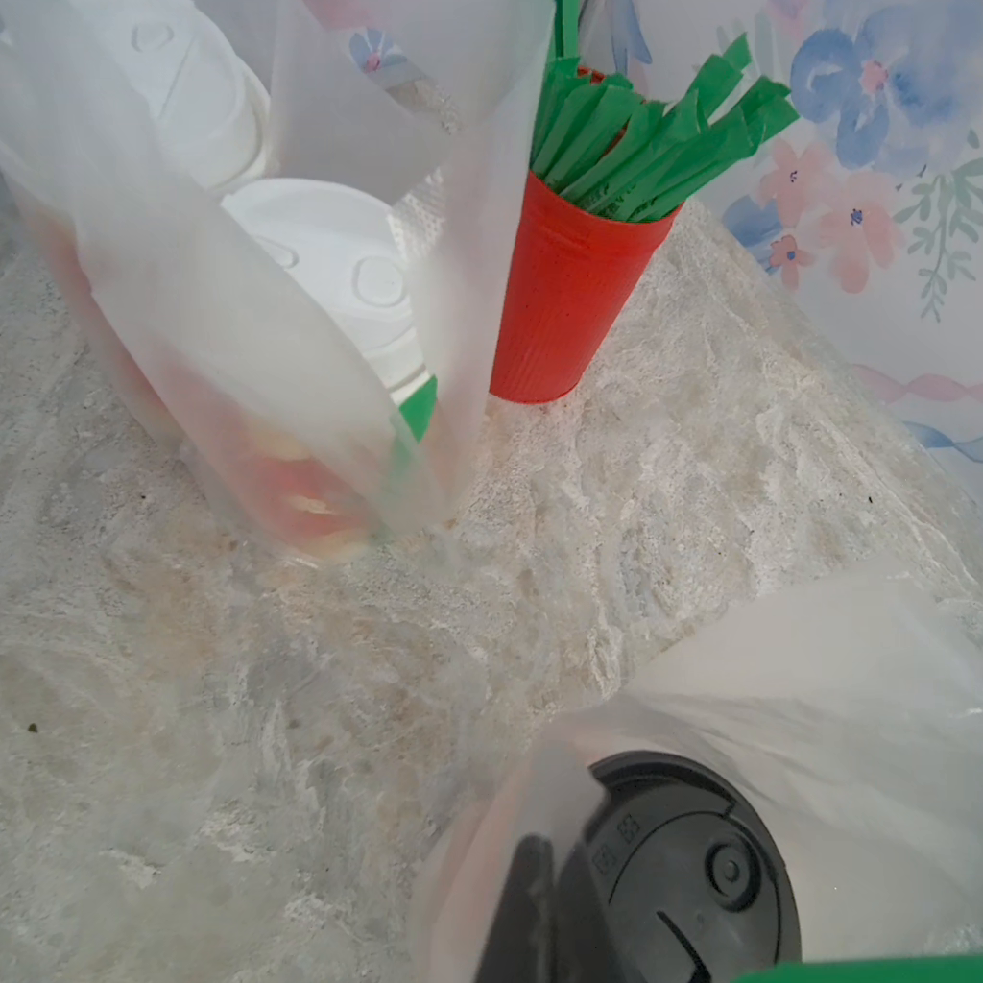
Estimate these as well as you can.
The side-to-side move that centers the gripper on the white lid @ (317, 224) is 8 centimetres left.
Aligning the fingers with the white lid @ (317, 224), as seen in the wrist camera, takes a vertical move of 7 centimetres up.
The approach depth from the fingertips to the white lid @ (317, 224) is about 16 centimetres.
